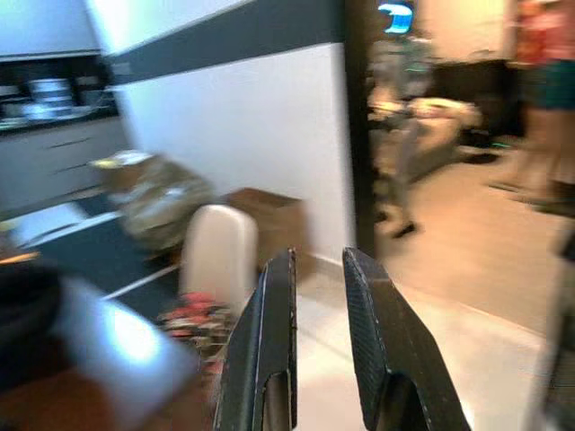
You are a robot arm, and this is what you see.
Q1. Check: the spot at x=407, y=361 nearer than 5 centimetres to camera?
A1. no

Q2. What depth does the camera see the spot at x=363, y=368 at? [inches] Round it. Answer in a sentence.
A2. From where the picture was taken, the spot at x=363, y=368 is about 3 inches away.

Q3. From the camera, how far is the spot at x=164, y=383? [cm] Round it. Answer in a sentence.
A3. The spot at x=164, y=383 lies at roughly 35 centimetres from the camera.

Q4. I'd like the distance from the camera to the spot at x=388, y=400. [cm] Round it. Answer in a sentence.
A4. The z-distance from the camera to the spot at x=388, y=400 is 7 centimetres.

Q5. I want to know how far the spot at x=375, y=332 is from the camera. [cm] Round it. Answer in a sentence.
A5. The spot at x=375, y=332 lies at roughly 7 centimetres from the camera.

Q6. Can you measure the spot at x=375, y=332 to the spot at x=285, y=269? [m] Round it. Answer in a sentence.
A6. In the real scene, the spot at x=375, y=332 and the spot at x=285, y=269 are separated by 0.03 metres, point to point.

